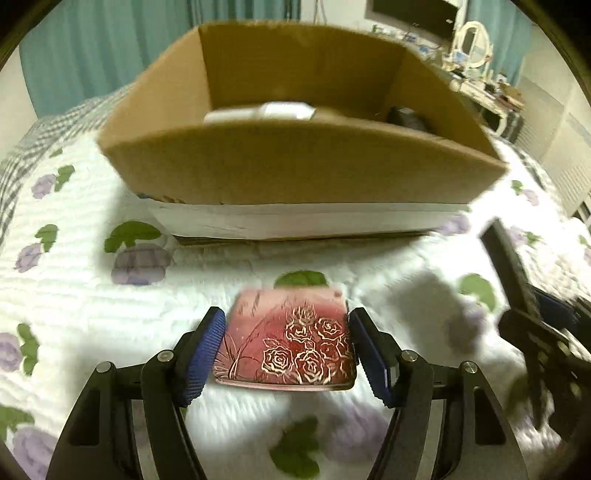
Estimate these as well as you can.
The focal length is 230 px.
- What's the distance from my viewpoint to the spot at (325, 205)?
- Roughly 11.0cm.
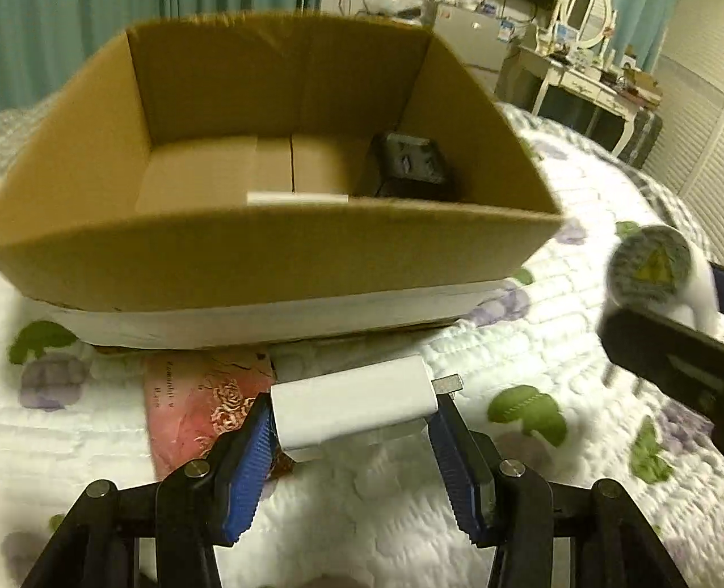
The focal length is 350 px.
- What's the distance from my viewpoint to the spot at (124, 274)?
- Roughly 9.1cm.
